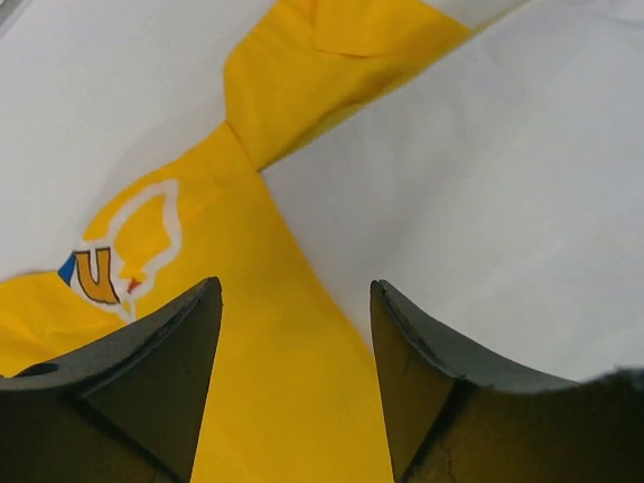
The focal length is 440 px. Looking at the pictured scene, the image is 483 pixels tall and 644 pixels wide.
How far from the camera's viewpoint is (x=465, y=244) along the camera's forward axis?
0.818 ft

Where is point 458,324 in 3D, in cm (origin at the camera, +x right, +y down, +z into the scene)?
(8.0, 4.8, 25.9)

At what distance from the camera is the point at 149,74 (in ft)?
0.95

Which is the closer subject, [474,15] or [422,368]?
[422,368]

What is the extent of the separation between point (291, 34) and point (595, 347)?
0.853 ft

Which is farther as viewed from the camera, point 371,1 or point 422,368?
point 371,1

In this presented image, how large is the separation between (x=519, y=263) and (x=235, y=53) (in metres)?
0.21

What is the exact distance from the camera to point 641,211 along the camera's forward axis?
0.24m

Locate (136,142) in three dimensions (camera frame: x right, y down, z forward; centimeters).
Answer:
(-12.7, -6.7, 29.6)

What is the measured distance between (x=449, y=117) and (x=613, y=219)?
0.345 ft

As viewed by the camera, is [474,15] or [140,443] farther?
[474,15]

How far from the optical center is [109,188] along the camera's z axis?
30.1 centimetres

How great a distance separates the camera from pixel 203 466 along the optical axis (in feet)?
1.00

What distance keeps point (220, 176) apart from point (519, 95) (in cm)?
18.1

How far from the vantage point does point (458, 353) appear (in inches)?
3.31

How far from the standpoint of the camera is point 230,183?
27.9 cm

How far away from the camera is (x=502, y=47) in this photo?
0.795ft

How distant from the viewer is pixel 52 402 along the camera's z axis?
53 mm

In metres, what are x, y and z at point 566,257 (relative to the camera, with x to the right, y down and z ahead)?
(0.135, 0.009, 0.245)

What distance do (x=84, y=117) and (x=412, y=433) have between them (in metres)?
0.30

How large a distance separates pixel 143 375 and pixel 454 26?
26.3 centimetres
